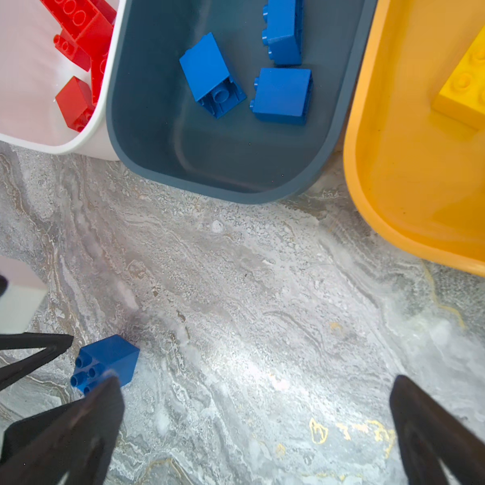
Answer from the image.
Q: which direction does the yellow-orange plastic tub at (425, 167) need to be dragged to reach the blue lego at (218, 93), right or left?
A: Left.
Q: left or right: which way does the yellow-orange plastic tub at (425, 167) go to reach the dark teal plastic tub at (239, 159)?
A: Left.
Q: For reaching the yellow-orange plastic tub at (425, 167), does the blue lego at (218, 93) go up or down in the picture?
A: Down.
